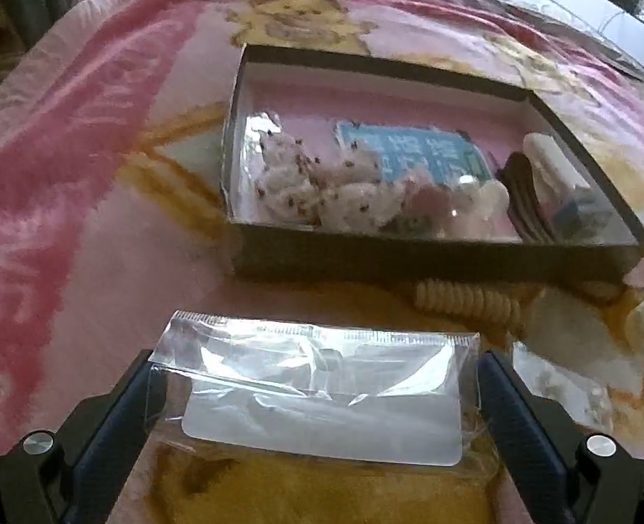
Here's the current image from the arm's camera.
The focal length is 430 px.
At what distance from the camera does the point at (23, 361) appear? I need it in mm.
164 mm
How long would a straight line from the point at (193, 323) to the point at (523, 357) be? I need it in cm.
16.3 cm
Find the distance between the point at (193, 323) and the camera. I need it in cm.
12.1 cm
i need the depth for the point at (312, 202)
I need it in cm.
22.0 cm
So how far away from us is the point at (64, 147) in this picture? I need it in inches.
10.6 in
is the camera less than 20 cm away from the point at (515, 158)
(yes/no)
no
